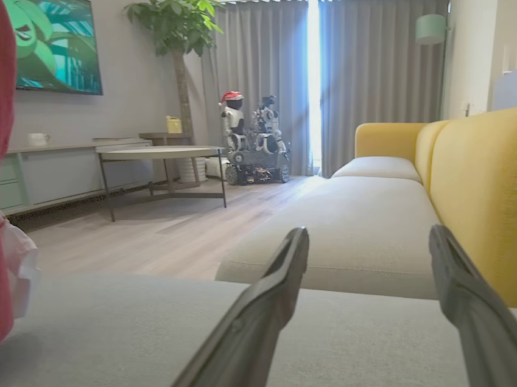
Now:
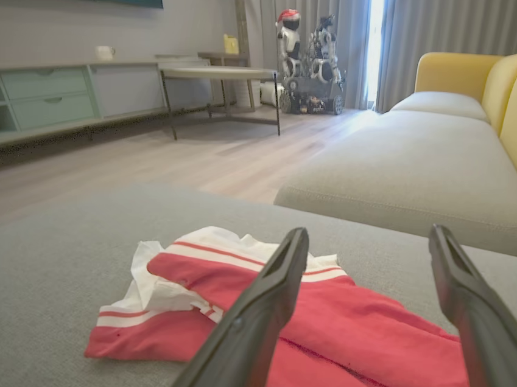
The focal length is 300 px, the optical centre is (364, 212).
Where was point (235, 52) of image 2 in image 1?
[178, 131]
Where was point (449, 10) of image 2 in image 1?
[378, 87]
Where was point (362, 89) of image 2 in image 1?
[307, 157]
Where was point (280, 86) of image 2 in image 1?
[225, 160]
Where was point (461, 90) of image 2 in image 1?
[395, 154]
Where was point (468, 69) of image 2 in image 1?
[399, 135]
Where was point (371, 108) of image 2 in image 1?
[317, 173]
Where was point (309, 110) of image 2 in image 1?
[256, 180]
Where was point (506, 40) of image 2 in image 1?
[429, 109]
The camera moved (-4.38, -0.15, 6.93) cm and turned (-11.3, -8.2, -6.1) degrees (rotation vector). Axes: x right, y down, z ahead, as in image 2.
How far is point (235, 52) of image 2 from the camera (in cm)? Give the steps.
Match in image 1: (178, 131)
Lens distortion: small
Without the rotation = (178, 131) rotated by (11.3, 8.2, 6.1) degrees = (234, 54)
Disparity in y = 54 - 52 = 2 px, too small to triangulate
Estimated depth ≈ 280.3 cm
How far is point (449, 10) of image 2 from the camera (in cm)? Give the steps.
Match in image 1: (378, 87)
Lens distortion: small
Without the rotation = (378, 87) rotated by (11.3, 8.2, 6.1) degrees = (444, 12)
Disparity in x = 444 - 449 = -5 px, too small to triangulate
Estimated depth ≈ 307.6 cm
